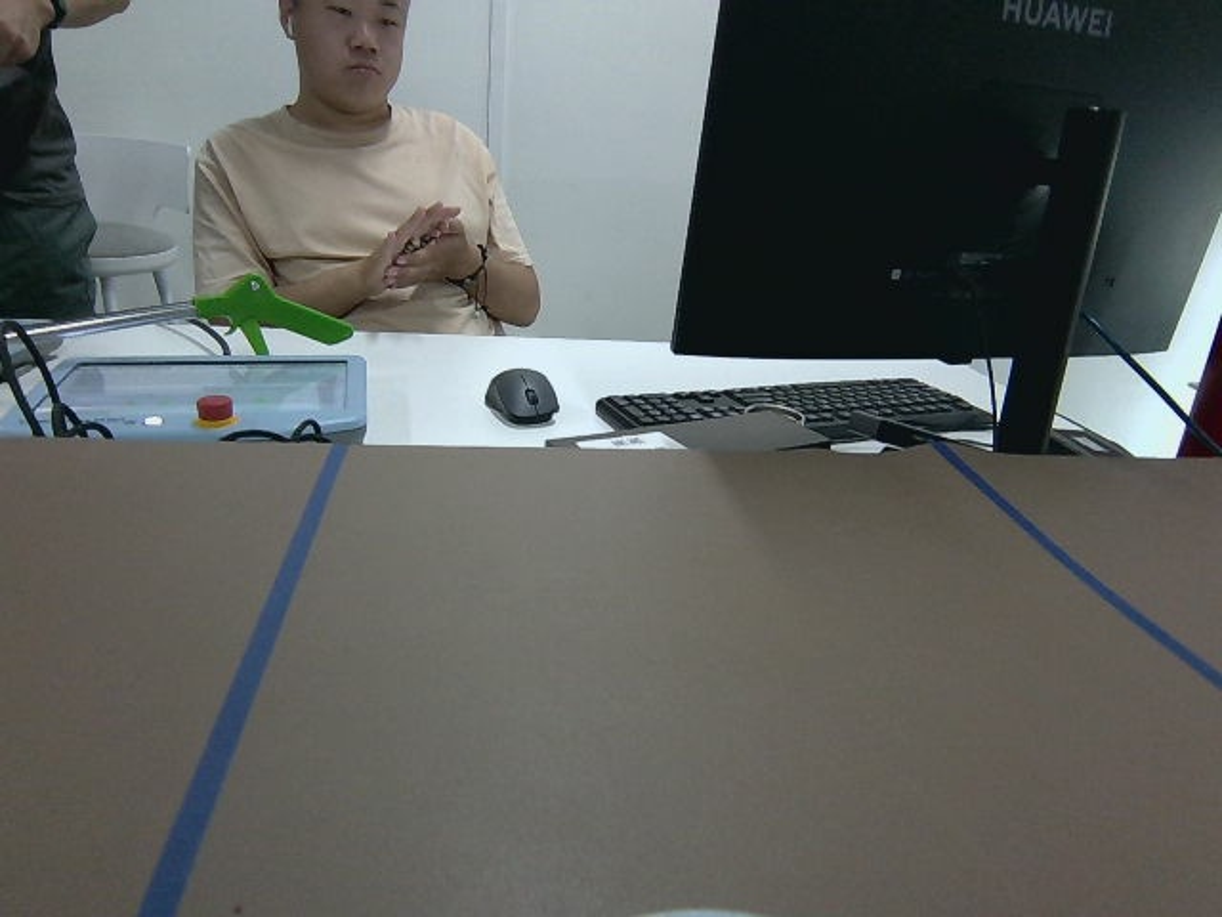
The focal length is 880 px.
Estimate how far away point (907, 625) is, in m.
0.41
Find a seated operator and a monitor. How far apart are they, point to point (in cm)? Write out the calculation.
Seated operator: pixel (361, 211), depth: about 132.8 cm
Monitor: pixel (934, 172), depth: about 67.7 cm
Offset across the image: about 64.3 cm
Depth offset = 132.8 - 67.7 = 65.1 cm
Total distance = sqrt(offset across the image^2 + depth offset^2) = sqrt(64.3^2 + 65.1^2) = 91.5 cm
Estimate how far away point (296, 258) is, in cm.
131.0
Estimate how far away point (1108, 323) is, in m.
0.80
